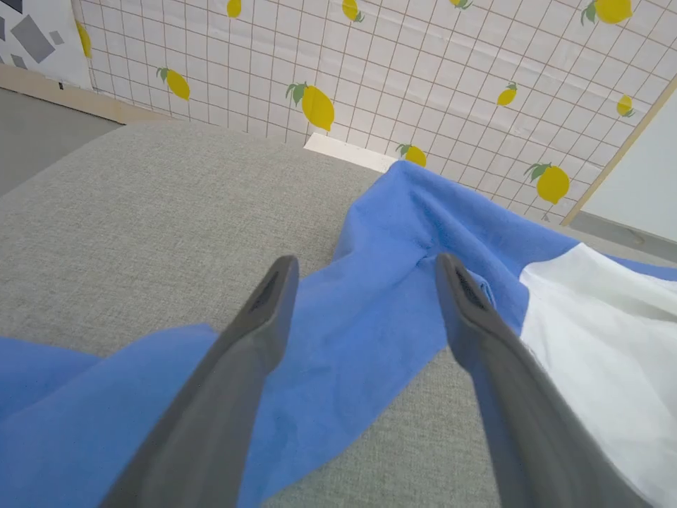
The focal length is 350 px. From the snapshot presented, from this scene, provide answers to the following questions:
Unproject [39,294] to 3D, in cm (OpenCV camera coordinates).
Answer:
(-15.3, 2.1, 17.9)

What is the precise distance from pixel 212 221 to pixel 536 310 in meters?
0.228

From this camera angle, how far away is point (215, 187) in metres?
0.270

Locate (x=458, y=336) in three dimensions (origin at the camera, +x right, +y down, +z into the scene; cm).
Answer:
(3.3, 2.3, 9.5)

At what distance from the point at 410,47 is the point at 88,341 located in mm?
737

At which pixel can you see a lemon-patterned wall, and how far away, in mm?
[397,70], 711 mm

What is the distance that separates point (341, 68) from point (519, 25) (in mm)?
356

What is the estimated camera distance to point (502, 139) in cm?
76.0

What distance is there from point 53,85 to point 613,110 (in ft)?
4.432

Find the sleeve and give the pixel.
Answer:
(354, 339)

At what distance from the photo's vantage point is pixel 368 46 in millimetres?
691

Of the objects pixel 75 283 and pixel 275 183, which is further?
pixel 275 183

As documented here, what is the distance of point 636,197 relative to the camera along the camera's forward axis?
38.28 inches

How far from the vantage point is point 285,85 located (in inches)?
30.57

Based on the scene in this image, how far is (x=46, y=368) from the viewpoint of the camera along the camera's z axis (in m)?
0.141

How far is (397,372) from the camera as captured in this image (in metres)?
0.182

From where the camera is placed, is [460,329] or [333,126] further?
[333,126]

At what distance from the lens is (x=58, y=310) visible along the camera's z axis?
175 mm

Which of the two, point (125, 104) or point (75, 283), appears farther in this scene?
point (125, 104)
